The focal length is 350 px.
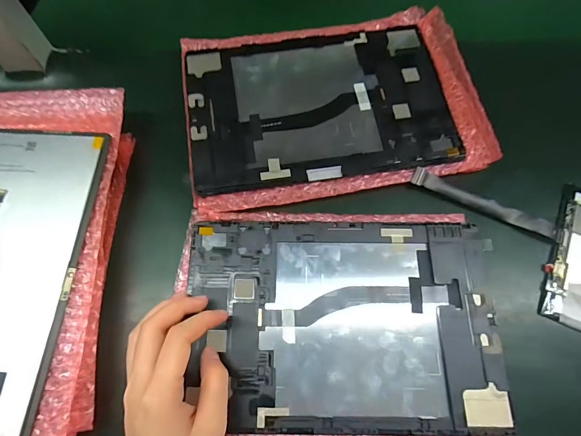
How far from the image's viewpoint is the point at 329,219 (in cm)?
31.5

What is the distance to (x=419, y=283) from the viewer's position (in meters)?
0.30

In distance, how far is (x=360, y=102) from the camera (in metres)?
0.34

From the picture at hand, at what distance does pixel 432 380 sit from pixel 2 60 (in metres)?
0.49

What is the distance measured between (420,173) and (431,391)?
0.18 meters

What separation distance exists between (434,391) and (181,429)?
18.6cm

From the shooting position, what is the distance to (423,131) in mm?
335

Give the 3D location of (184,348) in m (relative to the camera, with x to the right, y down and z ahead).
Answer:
(-0.069, 0.085, 0.225)

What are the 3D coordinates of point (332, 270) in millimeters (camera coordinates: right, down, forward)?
(35, 45, 299)

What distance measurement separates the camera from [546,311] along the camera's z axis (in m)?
0.30

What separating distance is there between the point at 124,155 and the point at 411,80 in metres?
0.29

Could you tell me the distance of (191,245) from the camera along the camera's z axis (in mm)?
301

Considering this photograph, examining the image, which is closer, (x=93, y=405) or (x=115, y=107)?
(x=93, y=405)

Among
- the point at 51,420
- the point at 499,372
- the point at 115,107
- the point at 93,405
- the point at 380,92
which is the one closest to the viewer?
the point at 51,420

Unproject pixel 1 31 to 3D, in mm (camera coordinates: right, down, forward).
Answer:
(-270, -174, 317)

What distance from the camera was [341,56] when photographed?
362 millimetres

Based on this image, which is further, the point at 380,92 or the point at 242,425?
the point at 380,92

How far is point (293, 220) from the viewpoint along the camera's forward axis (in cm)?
31.3

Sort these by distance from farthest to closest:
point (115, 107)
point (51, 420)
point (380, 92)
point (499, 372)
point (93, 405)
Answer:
point (380, 92)
point (115, 107)
point (499, 372)
point (93, 405)
point (51, 420)

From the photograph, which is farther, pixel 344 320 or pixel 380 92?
pixel 380 92

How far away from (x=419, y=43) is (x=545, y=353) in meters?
0.31

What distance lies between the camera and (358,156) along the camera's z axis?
32.7cm

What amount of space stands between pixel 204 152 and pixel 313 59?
0.493 ft
